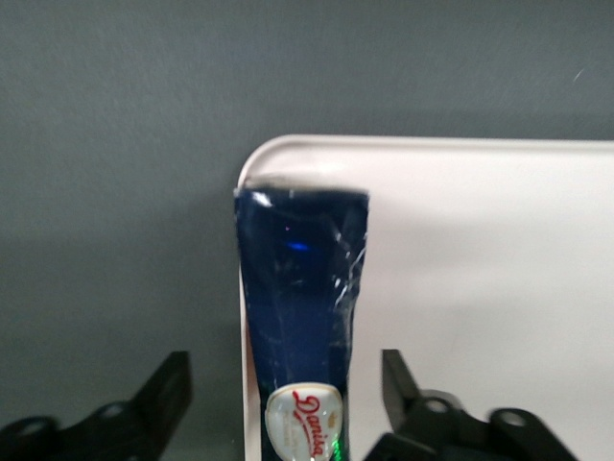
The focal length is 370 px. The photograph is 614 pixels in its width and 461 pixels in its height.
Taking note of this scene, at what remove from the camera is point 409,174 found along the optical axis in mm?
183

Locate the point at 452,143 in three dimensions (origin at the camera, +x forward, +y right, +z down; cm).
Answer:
(18.0, 6.9, -4.5)

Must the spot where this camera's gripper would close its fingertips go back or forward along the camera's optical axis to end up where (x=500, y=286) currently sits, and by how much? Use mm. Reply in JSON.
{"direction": "forward", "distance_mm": 35}

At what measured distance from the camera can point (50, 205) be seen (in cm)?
17.4

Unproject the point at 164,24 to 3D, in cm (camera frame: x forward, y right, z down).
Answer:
(16.1, -6.3, -9.2)

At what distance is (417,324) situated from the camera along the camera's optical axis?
0.20 meters

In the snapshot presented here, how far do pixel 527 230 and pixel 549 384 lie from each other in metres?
0.09

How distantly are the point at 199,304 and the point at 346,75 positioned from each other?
0.13m

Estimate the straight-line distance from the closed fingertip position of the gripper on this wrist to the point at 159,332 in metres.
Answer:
0.07

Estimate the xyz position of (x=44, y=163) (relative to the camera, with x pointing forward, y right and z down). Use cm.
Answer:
(17.0, -12.2, -3.3)

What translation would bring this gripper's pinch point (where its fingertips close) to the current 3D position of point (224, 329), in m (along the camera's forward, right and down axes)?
(0.026, -0.031, -0.004)

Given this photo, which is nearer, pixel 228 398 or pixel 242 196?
pixel 242 196

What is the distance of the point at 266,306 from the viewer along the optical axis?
145 mm

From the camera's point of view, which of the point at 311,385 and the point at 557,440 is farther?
the point at 311,385

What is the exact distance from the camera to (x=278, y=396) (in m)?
0.15

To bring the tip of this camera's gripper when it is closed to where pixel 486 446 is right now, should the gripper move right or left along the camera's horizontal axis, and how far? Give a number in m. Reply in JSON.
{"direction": "right", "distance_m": 0.058}

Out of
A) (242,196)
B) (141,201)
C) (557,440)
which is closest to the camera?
(557,440)

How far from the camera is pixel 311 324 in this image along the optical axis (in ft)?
0.47

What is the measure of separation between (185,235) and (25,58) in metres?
0.10

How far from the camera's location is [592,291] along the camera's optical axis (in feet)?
0.66

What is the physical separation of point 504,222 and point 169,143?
0.17 metres

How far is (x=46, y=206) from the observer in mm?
174

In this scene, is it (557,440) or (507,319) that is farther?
(507,319)

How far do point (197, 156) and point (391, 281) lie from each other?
0.12 m

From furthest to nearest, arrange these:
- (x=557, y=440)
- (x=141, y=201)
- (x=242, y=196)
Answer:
1. (x=141, y=201)
2. (x=242, y=196)
3. (x=557, y=440)

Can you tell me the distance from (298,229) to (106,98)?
110 millimetres

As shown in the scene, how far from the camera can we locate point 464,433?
0.10m
